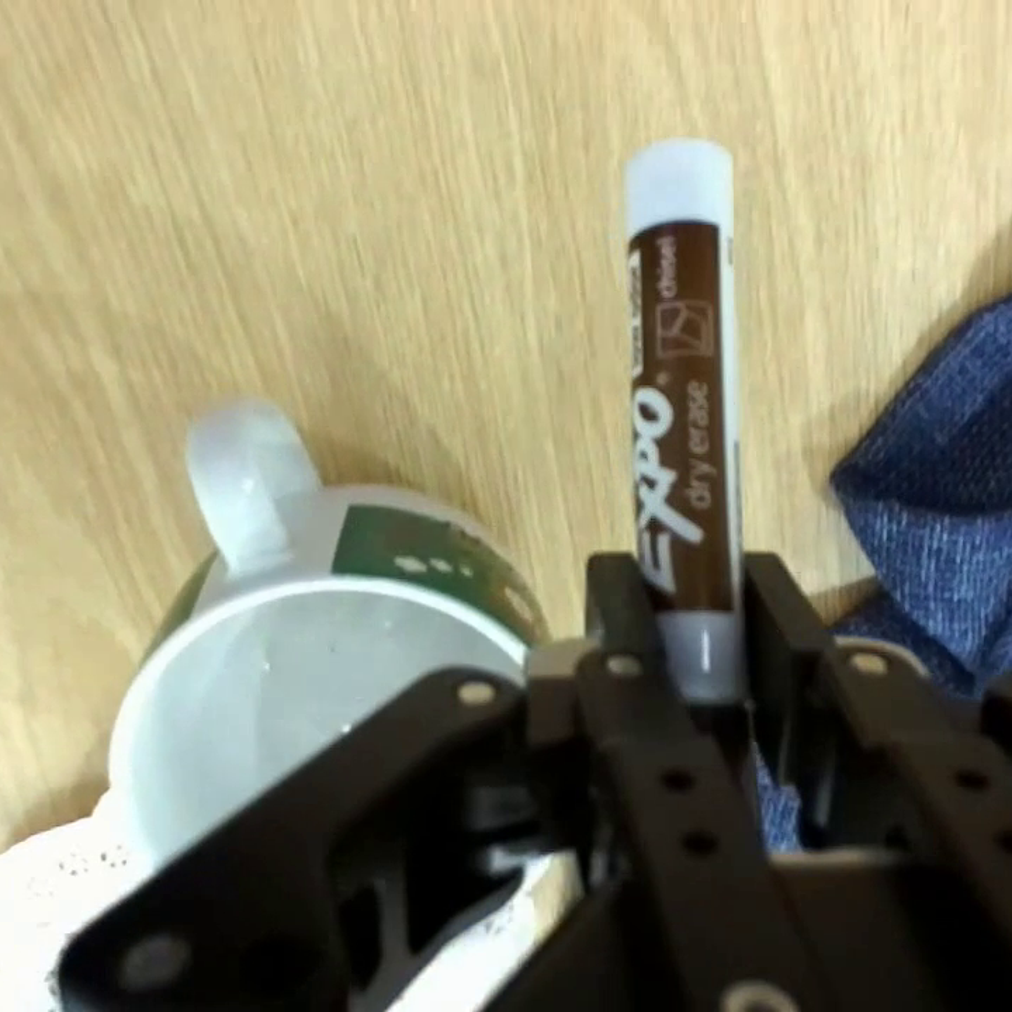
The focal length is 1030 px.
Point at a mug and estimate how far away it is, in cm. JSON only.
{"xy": [264, 697], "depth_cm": 32.4}
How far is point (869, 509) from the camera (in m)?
0.32
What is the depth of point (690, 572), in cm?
15.5
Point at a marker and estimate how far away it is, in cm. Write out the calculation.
Location: (683, 170)
Edge pixels: (677, 139), (692, 701)
Size in pixels = √((692 − 677)² + (701 − 139)²) = 562 px
Real size ≈ 9.1 cm
Depth = focal length × real size ÷ size in pixels = 1030 × 9.1 ÷ 562 = 16.7 cm
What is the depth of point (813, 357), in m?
0.32
